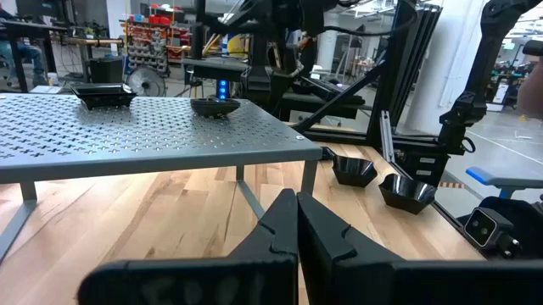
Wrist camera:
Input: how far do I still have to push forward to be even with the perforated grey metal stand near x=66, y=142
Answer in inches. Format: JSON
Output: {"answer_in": 4.5}
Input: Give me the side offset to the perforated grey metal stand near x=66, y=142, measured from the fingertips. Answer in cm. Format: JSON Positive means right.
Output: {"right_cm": -17.9}
